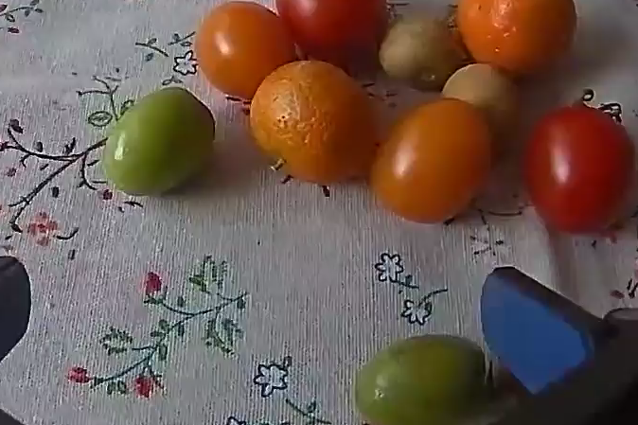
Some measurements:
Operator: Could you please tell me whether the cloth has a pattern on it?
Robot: Yes, a floral pattern.
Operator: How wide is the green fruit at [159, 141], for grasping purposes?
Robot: around 3.4 centimeters
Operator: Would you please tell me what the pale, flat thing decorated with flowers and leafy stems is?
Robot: A cloth, likely a tablecloth.
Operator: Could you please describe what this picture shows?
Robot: Several small round and oval fruits in green, orange, red and tan lie on a pale cloth with a floral pattern, with parts of a dark gripper visible at the edges.
